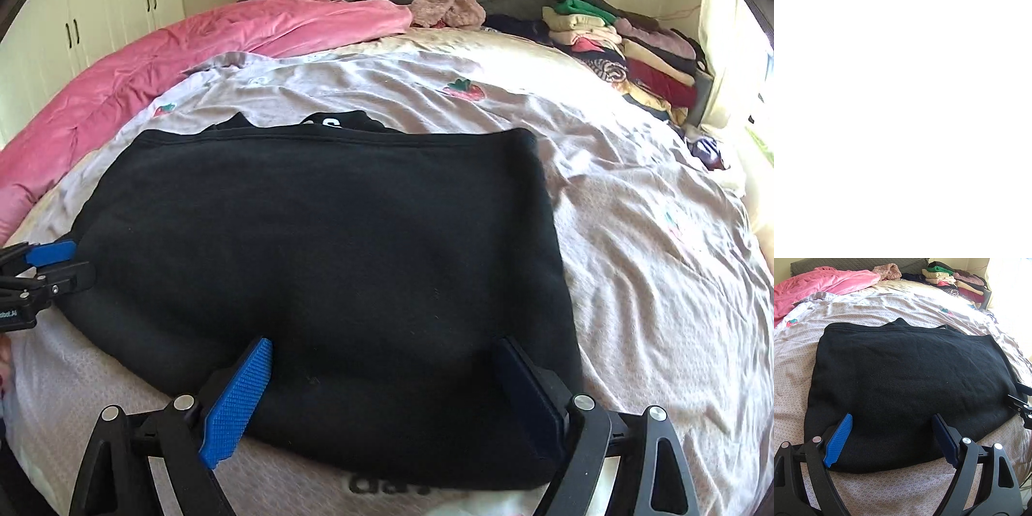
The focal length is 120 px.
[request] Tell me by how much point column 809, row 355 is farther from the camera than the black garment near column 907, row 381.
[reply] 0.028 metres
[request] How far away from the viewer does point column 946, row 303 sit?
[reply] 0.517 metres
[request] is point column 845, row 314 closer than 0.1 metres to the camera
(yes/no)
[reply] no
